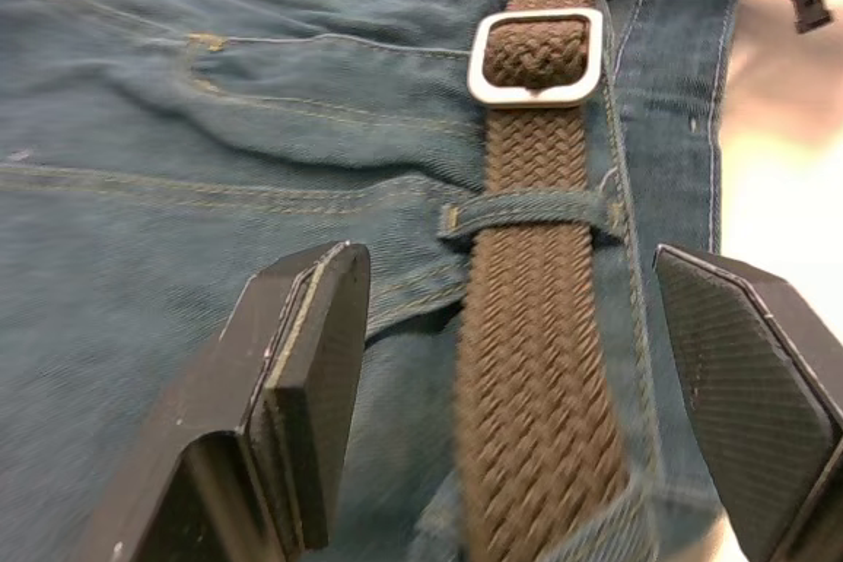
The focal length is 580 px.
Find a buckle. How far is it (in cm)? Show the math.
Location: (572, 94)
Endpoints: (471, 58), (600, 58)
Size in pixels = 600 - 471 = 129 px
Actual size ≈ 4.5 cm
Distance from the camera = focal length · actual size / size in pixels = 580 · 4.5 / 129 = 20.2 cm
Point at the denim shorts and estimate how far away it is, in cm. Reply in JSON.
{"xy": [235, 94], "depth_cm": 23.5}
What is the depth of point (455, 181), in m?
0.209
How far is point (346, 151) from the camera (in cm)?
21.9
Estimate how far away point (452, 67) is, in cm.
23.9
